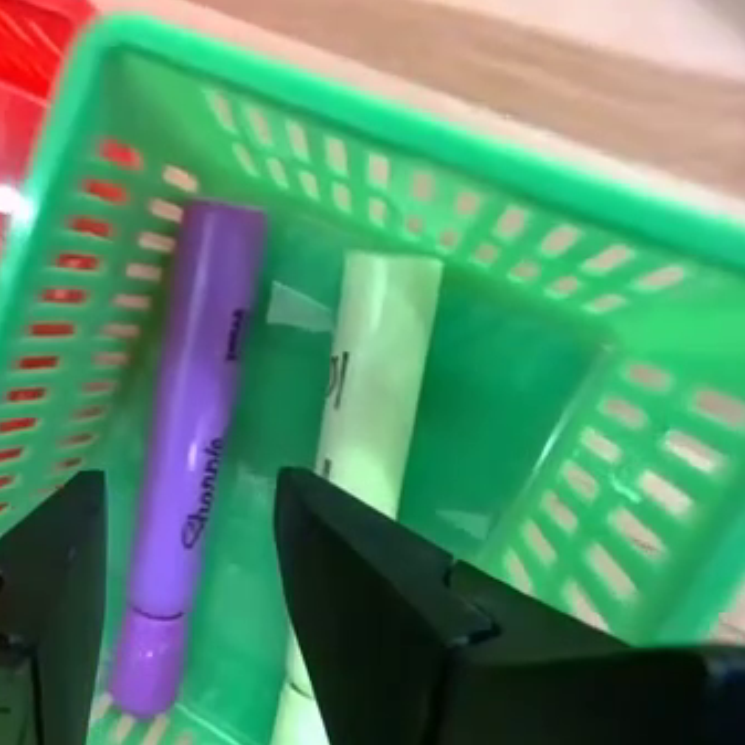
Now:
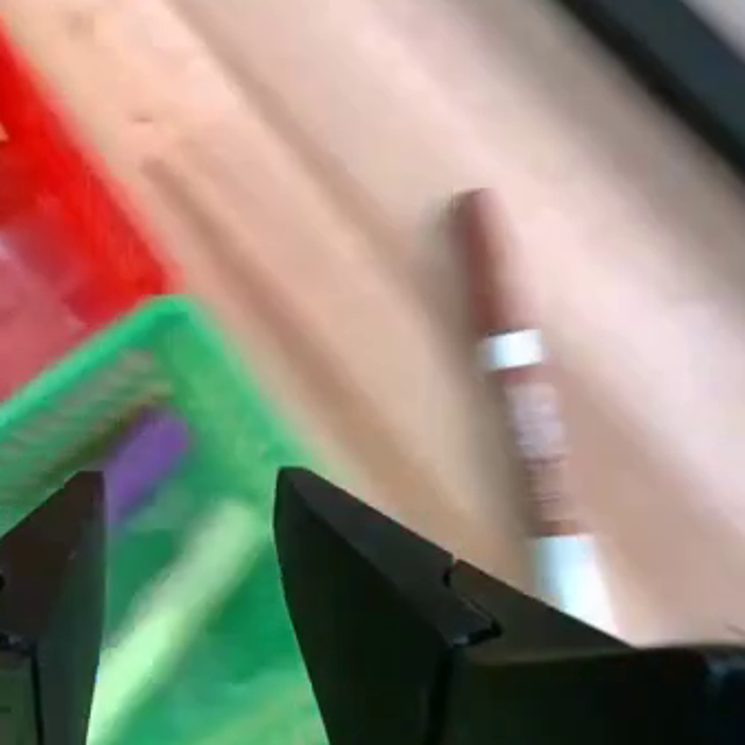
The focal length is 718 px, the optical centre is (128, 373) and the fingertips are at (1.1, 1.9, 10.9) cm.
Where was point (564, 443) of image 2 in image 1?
out of view
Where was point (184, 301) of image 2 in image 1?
[118, 21]
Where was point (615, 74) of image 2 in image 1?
out of view
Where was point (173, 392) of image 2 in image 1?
[195, 178]
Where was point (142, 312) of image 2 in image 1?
[68, 76]
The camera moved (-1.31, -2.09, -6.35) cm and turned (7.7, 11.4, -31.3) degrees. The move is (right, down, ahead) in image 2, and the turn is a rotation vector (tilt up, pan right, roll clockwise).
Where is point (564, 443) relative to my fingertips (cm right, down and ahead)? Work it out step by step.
Match in image 1: out of view, so can't triangulate
Estimated depth: about 20.8 cm
Right of the camera = (x - centre x) * depth / focal length = (564 - 128) * 20.8 / 718 = 12.6 cm
Down from the camera = (y - centre y) * depth / focal length = (443 - 373) * 20.8 / 718 = 2.0 cm
Offset = (right, down, depth) - fingertips = (12.6, 2.0, 20.8) - (1.1, 1.9, 10.9) = (11.5, 0.1, 9.9) cm
Would closing now pinch that exact spot? no
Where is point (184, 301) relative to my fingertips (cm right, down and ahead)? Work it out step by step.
Match in image 1: (118, 21)
Lens distortion: small
With the camera's turn undone = (118, 21) rotated by (-7.7, -11.4, 31.3) degrees = (136, 136)
Shift in y = 136 - 301 = -165 px
Pixels from centre = 136 - 373 = -237 px
Depth = (focal length * move down - pixels from centre * move ahead) / shift = (718 * (-2.09) - (-237) * (-6.35)) / (-165) = (-1500.62 - 1504.95) / (-165) = -3005.57 / (-165) = 18.2 cm
Right of the camera = (x - centre x) * depth / focal length = (184 - 128) * 18.2 / 718 = 1.4 cm
Down from the camera = (y - centre y) * depth / focal length = (301 - 373) * 18.2 / 718 = -1.8 cm
Offset = (right, down, depth) - fingertips = (1.4, -1.8, 18.2) - (1.1, 1.9, 10.9) = (0.3, -3.7, 7.3) cm
Would closing now pinch that exact spot? no
